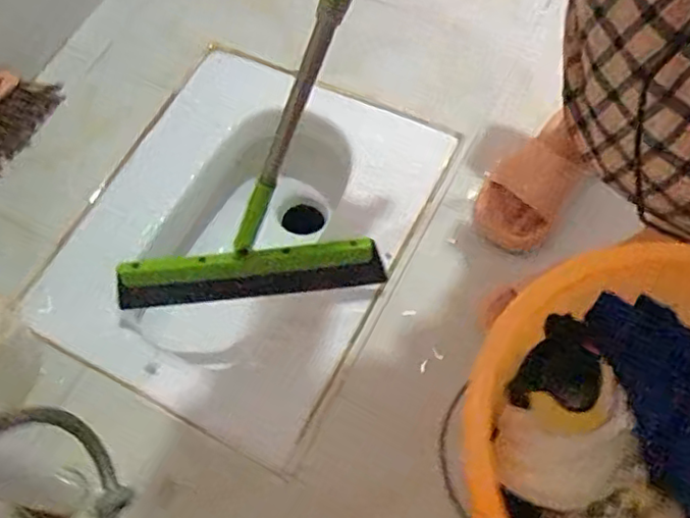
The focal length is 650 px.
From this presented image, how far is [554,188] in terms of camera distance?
2.799ft

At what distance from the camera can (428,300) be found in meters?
0.84

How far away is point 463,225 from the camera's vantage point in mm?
878

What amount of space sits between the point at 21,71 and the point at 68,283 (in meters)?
0.32

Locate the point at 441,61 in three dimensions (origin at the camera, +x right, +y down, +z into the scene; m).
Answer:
(0.179, -0.366, 1.212)

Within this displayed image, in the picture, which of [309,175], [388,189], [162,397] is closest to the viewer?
[162,397]

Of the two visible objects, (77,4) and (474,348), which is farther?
(77,4)

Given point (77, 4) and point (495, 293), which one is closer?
point (495, 293)

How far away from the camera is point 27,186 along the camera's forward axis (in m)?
0.93

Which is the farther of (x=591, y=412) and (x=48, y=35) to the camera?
(x=48, y=35)

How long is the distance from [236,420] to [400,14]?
0.77 meters

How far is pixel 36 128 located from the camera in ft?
3.05

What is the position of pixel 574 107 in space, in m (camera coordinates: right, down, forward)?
(0.209, -0.138, 0.604)

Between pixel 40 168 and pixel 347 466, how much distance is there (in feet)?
2.04

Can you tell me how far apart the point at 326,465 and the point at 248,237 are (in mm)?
281

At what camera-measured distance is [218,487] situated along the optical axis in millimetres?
733

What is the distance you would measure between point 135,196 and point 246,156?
0.624ft

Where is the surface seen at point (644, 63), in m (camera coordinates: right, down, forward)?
(0.227, -0.148, 0.505)

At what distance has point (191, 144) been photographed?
977 mm

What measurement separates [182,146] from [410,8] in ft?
1.62

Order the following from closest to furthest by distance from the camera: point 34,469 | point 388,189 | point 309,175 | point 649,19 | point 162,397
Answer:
point 649,19, point 34,469, point 162,397, point 388,189, point 309,175

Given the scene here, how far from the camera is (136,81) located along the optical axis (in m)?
1.09

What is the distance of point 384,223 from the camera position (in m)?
0.88
